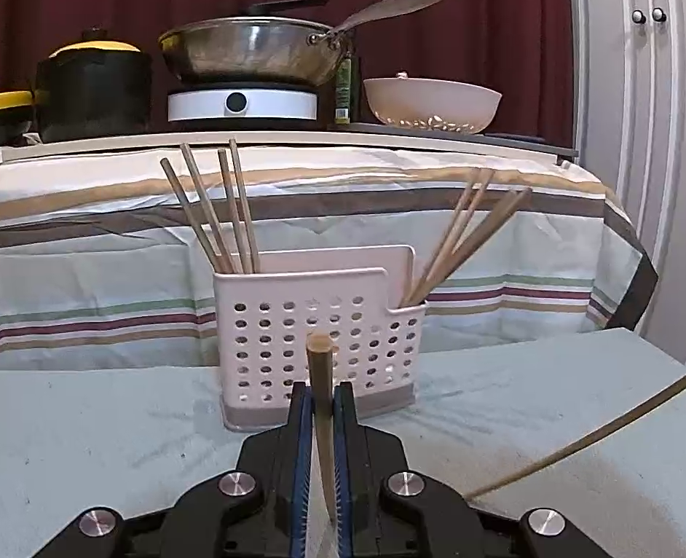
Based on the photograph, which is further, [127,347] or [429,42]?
[429,42]

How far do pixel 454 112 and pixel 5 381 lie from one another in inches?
27.33

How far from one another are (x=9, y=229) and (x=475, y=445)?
58.8 cm

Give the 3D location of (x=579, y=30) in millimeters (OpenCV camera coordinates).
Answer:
(668, -693, 991)

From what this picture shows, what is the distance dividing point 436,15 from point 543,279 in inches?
30.07

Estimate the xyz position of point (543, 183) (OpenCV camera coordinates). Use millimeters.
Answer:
(294, -139, 601)

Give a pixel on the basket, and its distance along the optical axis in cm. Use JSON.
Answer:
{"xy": [274, 350], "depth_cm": 35.4}

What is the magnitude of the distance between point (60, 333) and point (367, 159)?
0.470 m

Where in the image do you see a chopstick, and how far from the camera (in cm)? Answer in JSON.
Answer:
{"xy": [321, 392], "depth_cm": 11.6}

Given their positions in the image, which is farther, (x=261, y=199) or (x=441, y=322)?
(x=441, y=322)

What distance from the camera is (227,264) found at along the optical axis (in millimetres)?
331

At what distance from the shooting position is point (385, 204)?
1.821 ft

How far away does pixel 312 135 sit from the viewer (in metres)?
0.596

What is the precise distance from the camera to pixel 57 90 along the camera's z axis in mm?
560

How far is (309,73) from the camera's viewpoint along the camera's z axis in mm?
642

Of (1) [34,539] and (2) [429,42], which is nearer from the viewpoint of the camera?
(1) [34,539]

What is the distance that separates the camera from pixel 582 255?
2.048ft

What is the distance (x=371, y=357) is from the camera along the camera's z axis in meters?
0.390

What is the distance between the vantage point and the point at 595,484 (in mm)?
302
